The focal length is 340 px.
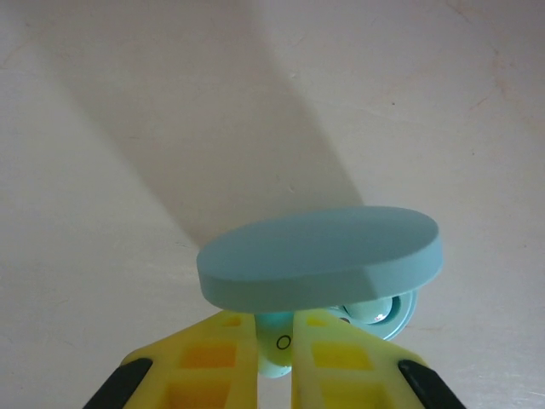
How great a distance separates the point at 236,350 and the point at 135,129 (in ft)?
0.267

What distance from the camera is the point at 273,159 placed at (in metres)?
0.113

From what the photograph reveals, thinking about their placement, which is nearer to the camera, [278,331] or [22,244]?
[278,331]

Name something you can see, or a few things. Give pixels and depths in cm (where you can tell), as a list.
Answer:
- pale blue bud (278, 348): 8.9 cm
- well (375, 311): 10.1 cm
- open blue case (319, 255)

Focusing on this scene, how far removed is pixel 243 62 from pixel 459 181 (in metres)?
0.081

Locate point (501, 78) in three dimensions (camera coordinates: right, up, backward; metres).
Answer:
(0.072, 0.039, -0.103)

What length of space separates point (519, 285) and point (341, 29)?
0.352 feet

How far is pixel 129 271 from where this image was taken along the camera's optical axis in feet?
0.411

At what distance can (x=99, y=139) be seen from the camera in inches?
4.52

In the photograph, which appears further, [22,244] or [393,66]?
[22,244]

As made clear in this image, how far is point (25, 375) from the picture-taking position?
13.9 cm

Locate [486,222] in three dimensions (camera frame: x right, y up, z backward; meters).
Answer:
(0.074, -0.006, -0.113)

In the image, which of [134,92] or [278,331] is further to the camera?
[134,92]

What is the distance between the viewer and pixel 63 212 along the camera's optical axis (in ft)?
0.399

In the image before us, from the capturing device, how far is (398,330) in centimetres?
10.8

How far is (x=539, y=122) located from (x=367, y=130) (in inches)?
2.13

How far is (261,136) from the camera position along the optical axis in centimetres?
11.1

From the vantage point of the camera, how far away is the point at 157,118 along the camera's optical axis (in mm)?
112
